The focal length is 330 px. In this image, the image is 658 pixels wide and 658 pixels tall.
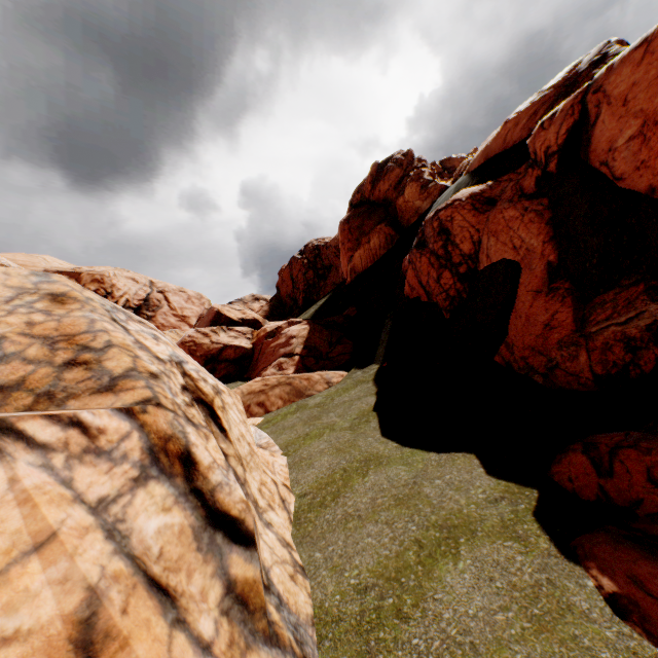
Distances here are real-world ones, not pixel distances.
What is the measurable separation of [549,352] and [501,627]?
7.22 m

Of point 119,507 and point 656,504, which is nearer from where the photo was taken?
point 119,507

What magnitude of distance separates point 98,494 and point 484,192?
15144 millimetres

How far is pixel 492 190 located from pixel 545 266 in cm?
470

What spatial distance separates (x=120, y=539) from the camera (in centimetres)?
322

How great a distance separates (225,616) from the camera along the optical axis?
362 centimetres

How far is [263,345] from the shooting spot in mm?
24266

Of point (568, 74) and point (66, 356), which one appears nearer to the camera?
point (66, 356)

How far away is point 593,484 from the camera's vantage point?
5898 millimetres

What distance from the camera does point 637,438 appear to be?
5.88 meters

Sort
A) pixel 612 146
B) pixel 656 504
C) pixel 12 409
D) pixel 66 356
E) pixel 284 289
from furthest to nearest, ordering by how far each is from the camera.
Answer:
pixel 284 289
pixel 612 146
pixel 656 504
pixel 66 356
pixel 12 409

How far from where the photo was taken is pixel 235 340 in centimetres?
2609

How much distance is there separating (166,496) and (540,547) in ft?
18.6

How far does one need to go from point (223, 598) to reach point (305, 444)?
23.2 ft

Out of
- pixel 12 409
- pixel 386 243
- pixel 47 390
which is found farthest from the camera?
pixel 386 243

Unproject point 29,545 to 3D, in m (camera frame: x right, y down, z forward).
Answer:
(-2.38, 1.72, 2.61)

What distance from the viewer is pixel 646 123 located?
791 centimetres

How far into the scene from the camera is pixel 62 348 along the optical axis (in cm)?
485

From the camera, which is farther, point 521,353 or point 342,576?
point 521,353

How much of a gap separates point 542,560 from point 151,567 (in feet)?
17.9

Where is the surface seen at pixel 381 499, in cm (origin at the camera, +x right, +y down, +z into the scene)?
(117, 375, 725)

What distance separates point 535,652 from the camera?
13.0 feet

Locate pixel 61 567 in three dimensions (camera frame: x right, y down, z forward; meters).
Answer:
(-2.14, 1.90, 2.63)
